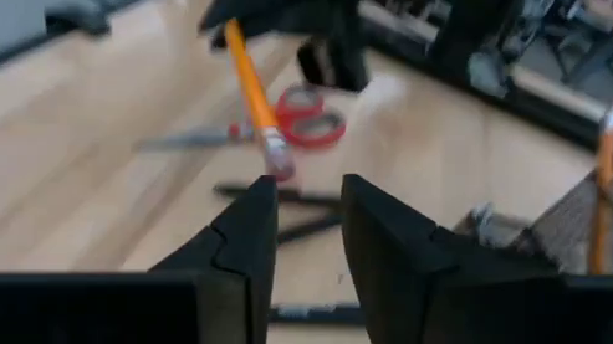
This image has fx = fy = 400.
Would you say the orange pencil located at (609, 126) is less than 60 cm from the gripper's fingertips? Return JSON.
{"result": true}
